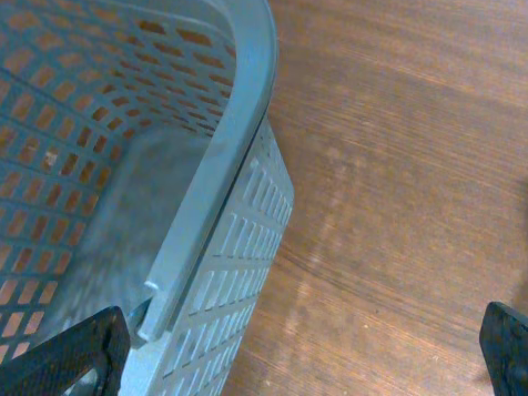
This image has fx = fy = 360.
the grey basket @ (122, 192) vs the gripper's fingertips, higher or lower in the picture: Higher.
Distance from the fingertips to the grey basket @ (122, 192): 41.4 cm.
